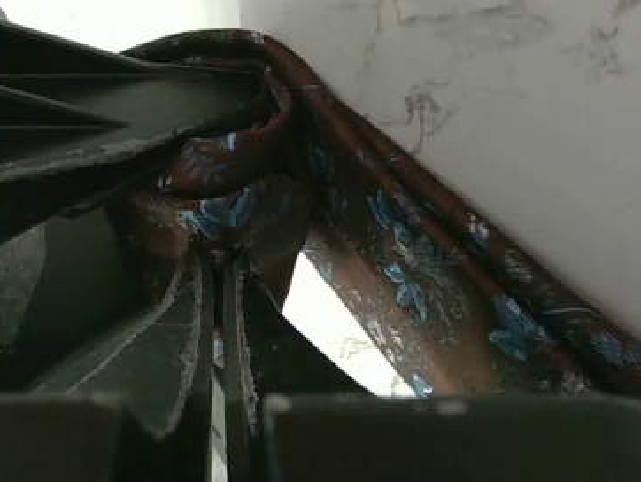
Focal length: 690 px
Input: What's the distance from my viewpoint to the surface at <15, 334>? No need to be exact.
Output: 152 mm
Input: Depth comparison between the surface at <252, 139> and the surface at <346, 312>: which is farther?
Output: The surface at <346, 312>
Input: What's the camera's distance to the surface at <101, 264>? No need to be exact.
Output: 168 mm
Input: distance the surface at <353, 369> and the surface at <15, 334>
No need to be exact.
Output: 96 mm
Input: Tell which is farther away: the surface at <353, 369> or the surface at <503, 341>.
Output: The surface at <353, 369>
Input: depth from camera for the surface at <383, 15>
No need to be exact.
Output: 118 mm
